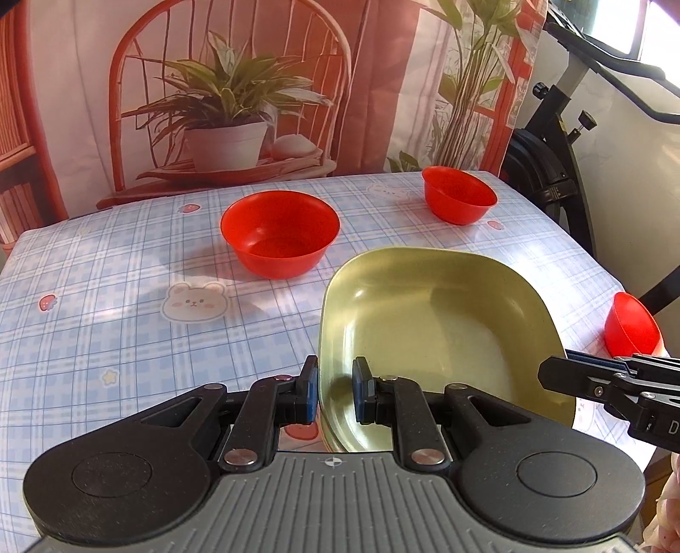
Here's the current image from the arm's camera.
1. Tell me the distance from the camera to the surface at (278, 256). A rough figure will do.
34 cm
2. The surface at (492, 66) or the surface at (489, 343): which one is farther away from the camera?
the surface at (492, 66)
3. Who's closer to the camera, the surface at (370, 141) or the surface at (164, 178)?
the surface at (164, 178)
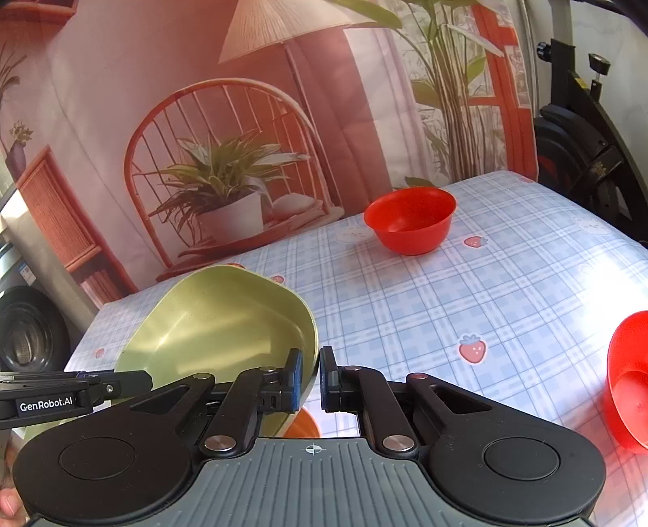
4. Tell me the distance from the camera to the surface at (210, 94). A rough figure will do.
45 cm
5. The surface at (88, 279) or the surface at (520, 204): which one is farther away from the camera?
the surface at (88, 279)
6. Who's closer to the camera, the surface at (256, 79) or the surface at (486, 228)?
the surface at (486, 228)
